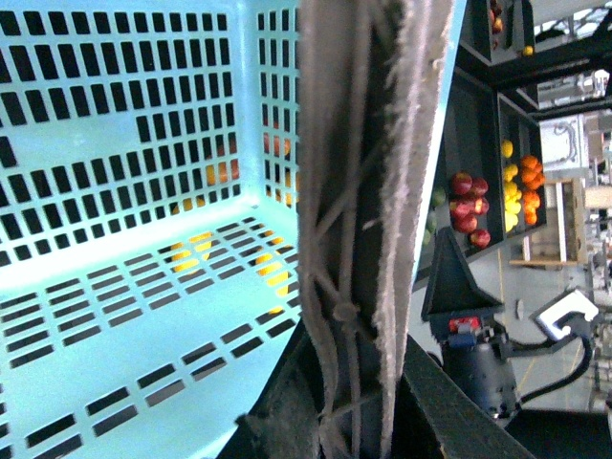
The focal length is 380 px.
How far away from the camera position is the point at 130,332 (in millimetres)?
265

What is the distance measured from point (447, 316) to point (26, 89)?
331mm

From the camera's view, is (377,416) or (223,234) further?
(223,234)

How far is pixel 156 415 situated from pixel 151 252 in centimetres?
15.2

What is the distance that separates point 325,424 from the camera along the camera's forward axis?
0.063 m

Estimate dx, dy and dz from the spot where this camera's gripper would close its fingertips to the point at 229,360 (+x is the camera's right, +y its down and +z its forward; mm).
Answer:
(-59, 61, 147)

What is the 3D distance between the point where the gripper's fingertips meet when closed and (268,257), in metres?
0.241

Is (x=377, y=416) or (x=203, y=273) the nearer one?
(x=377, y=416)

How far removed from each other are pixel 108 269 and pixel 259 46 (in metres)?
0.221

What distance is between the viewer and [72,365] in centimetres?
24.2

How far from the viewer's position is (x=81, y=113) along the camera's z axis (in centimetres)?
27.0

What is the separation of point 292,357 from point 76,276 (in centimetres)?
29.1

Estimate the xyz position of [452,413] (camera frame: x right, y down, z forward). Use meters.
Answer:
(0.026, 0.031, 0.066)

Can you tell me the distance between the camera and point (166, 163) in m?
0.322

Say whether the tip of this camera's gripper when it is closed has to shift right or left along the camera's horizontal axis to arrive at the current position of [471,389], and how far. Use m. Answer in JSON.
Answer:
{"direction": "right", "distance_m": 0.110}

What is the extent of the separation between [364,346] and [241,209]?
321mm

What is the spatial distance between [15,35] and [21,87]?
0.030 metres

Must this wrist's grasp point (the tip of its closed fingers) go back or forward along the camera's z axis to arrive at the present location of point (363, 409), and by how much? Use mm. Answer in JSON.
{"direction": "back", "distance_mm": 30}

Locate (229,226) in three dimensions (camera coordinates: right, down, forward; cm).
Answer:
(-7.3, -0.8, 36.7)

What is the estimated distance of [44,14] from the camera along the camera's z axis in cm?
23.9

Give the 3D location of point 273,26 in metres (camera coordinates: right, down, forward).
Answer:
(-0.025, -0.160, 0.292)

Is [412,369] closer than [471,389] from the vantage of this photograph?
Yes

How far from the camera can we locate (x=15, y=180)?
262mm

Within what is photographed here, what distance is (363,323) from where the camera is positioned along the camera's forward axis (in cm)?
6.8

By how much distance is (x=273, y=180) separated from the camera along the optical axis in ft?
1.177
